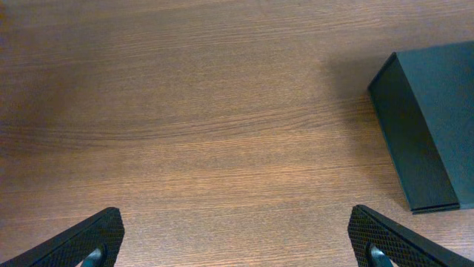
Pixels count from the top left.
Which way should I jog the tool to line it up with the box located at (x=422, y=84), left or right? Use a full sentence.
With respect to the fingers, the box located at (x=422, y=84) is located on the right.
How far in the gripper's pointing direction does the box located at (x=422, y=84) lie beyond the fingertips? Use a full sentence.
Moving straight along its axis, the tool tip reaches the level of the box located at (x=422, y=84) after 19.5 cm.
